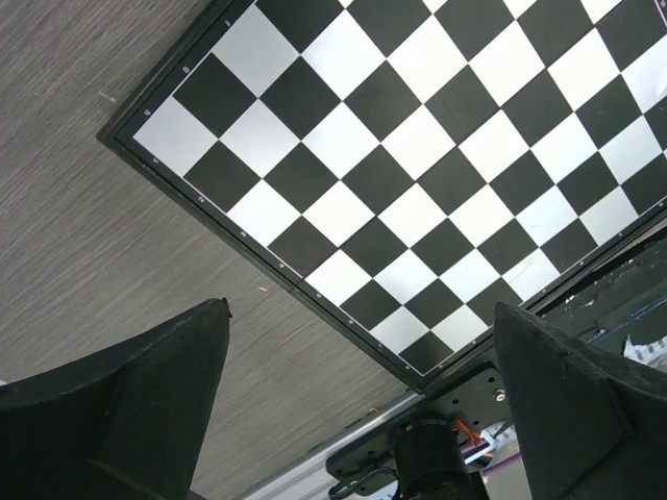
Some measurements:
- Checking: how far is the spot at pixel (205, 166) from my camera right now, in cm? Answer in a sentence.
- In camera coordinates, the spot at pixel (205, 166) has a depth of 29.3 centimetres.
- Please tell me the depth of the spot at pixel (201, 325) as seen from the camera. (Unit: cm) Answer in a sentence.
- Looking through the camera, the spot at pixel (201, 325) is about 12.7 centimetres away.
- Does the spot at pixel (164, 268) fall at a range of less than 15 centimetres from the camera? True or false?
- False.
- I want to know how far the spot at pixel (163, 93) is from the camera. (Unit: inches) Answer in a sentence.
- The range from the camera to the spot at pixel (163, 93) is 10.8 inches.
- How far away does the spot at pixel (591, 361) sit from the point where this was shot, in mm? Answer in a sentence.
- The range from the camera to the spot at pixel (591, 361) is 87 millimetres.
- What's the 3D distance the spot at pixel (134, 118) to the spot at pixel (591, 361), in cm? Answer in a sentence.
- The Euclidean distance from the spot at pixel (134, 118) to the spot at pixel (591, 361) measures 27.6 centimetres.
